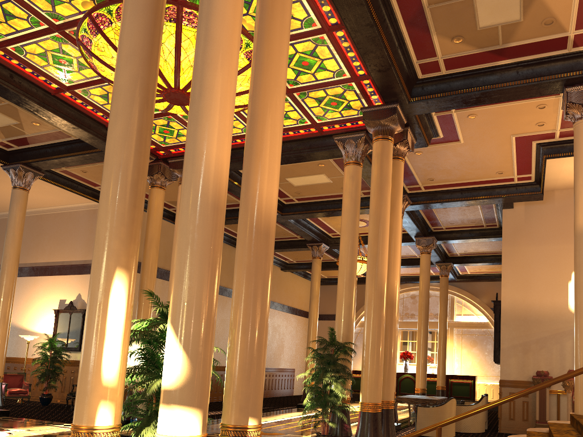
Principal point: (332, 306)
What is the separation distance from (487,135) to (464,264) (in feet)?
35.2

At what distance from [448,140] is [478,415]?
6.54m

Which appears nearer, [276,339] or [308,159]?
[308,159]

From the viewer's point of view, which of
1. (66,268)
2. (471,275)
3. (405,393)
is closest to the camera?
(66,268)

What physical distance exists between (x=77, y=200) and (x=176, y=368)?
567 inches

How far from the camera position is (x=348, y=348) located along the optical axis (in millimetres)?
8270

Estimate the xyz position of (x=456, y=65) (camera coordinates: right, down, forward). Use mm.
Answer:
(1906, -3760, 7703)

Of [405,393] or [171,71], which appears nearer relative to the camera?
[171,71]

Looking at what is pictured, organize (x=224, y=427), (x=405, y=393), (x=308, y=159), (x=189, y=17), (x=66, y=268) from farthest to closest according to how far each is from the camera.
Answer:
(x=405, y=393), (x=66, y=268), (x=308, y=159), (x=189, y=17), (x=224, y=427)

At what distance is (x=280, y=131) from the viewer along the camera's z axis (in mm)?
4687

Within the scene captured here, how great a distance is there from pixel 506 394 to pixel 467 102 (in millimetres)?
7572

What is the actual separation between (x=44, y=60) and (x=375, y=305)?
6.74m

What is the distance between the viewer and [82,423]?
3.79 meters

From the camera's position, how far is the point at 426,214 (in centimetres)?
1503

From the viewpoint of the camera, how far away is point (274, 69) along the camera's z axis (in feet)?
15.3

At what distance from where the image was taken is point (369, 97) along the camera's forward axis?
8695 millimetres

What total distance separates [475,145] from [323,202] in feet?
16.5

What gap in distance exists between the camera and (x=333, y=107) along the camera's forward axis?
29.8ft

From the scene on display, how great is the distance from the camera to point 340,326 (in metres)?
9.13

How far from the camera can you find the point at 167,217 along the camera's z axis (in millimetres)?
15886

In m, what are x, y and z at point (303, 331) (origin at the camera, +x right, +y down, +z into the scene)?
(-1.40, 1.29, 25.71)

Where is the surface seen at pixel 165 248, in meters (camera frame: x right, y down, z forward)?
(-5.33, -1.87, 15.90)
